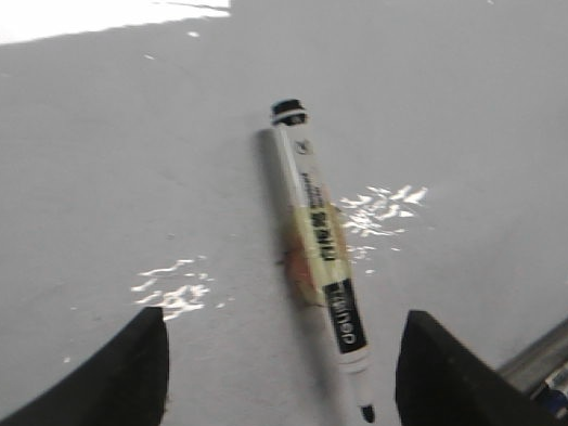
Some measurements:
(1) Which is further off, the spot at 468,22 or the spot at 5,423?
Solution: The spot at 468,22
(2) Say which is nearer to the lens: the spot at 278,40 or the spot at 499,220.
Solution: The spot at 278,40
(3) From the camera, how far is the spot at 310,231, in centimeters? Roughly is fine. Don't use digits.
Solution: Twenty-one centimetres
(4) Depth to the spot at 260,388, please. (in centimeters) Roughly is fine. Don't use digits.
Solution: Twenty-two centimetres
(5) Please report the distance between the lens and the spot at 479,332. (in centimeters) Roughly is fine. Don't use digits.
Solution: Twenty-nine centimetres
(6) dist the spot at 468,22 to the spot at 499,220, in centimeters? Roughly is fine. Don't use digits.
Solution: Twelve centimetres
